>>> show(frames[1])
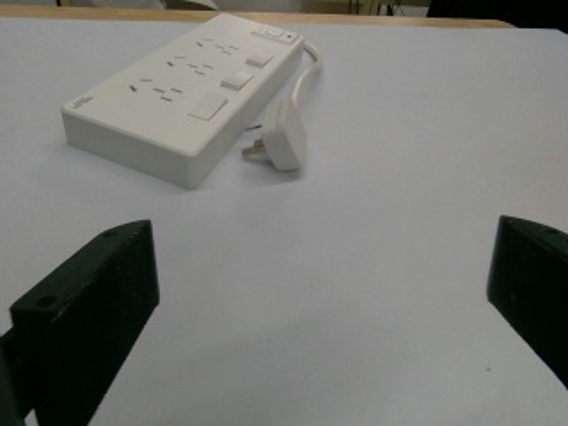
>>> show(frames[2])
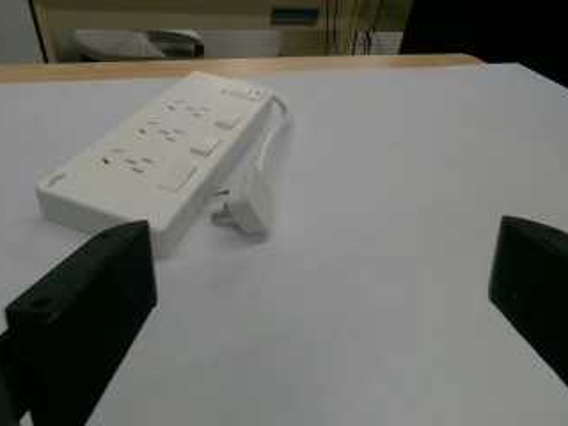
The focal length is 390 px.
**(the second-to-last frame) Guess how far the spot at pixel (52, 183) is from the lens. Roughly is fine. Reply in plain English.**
The spot at pixel (52, 183) is at a depth of 211 millimetres.

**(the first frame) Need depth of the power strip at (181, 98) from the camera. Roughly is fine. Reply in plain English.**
Measured from the camera, the power strip at (181, 98) is 246 millimetres away.

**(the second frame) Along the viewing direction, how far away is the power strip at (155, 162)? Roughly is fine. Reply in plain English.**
The power strip at (155, 162) has a depth from the camera of 265 millimetres.

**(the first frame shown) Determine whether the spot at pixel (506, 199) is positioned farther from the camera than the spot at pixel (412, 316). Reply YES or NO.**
YES

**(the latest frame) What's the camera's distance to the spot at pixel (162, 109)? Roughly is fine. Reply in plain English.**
In camera coordinates, the spot at pixel (162, 109) has a depth of 320 millimetres.

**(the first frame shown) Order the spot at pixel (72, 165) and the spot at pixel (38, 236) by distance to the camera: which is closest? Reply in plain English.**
Looking at the spot at pixel (72, 165) and the spot at pixel (38, 236), what sits nearer the lens is the spot at pixel (38, 236).

